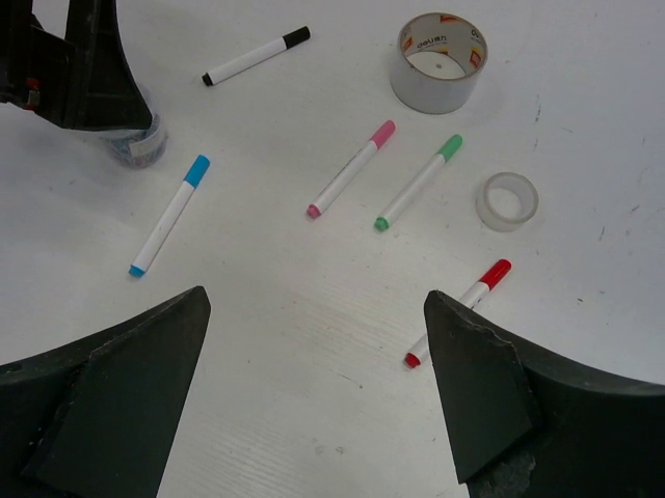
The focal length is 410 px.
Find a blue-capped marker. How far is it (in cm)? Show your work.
Position in the image: (149, 251)
Opposite edges: (133, 276), (205, 157)
Size in the image = sqrt((205 - 133)^2 + (276 - 157)^2) = 139 px
Physical size ≈ 12.3 cm
Distance from the camera = focal length * physical size / size in the image = 410 * 12.3 / 139 = 36.3 cm
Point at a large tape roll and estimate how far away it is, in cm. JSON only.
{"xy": [440, 33], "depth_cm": 40.4}
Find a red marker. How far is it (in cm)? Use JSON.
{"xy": [419, 353], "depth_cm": 32.3}
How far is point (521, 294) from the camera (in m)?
0.344
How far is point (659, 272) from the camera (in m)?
0.353
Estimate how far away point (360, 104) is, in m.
0.403
